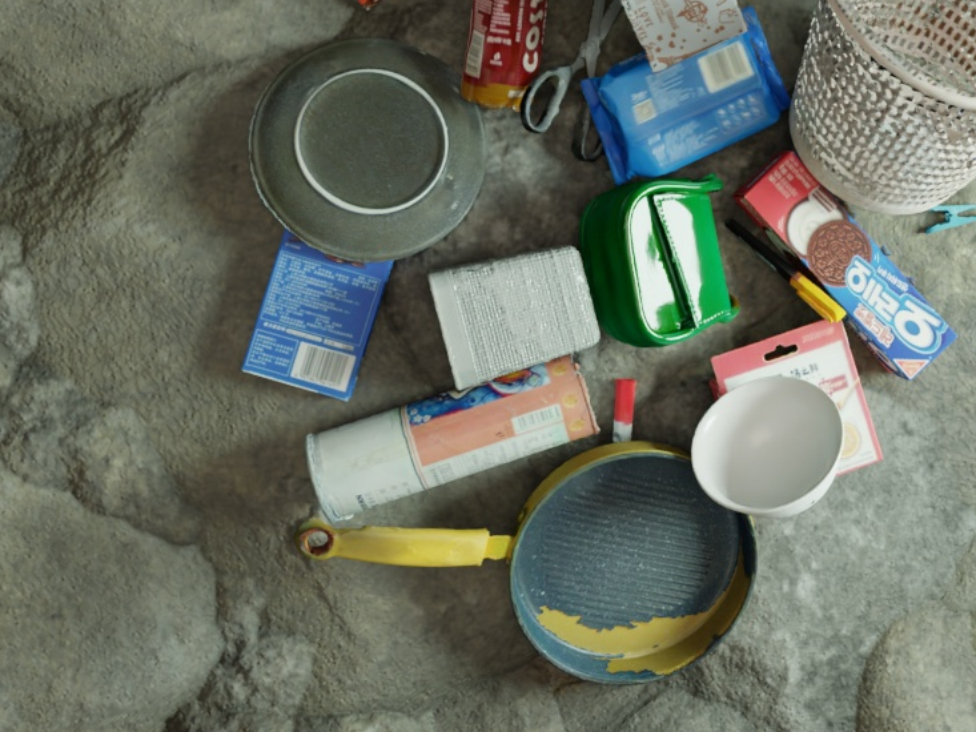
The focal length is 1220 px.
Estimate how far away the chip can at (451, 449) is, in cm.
94.4
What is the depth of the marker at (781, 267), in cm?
98.0
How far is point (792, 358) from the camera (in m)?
0.97
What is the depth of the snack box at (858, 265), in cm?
99.0
